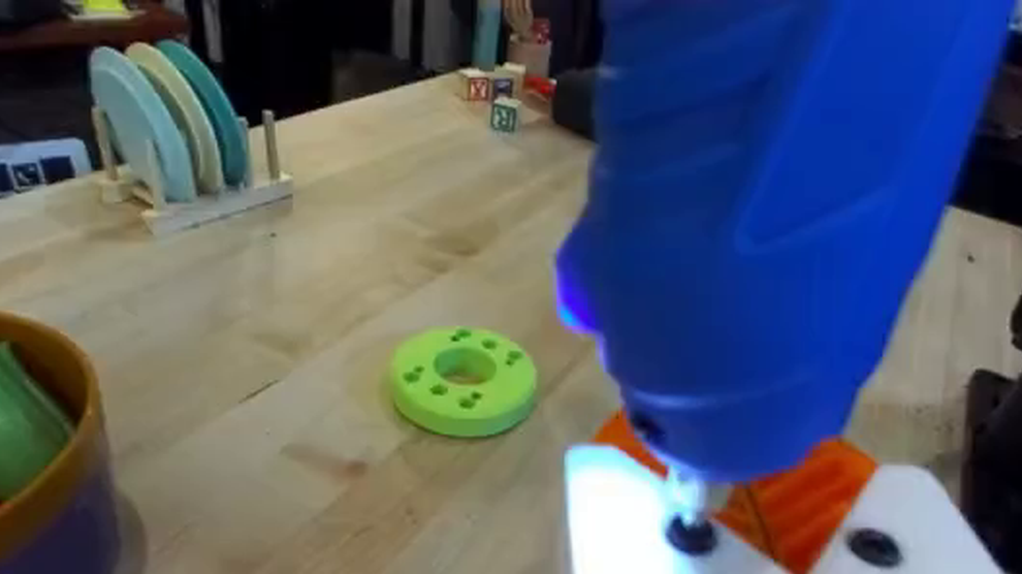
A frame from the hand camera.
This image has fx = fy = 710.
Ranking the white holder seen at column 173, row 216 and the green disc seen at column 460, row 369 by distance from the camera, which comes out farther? The white holder.
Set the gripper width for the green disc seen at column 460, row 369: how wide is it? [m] 0.085 m.
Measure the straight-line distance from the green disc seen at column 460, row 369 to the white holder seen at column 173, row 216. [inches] 10.7 in.
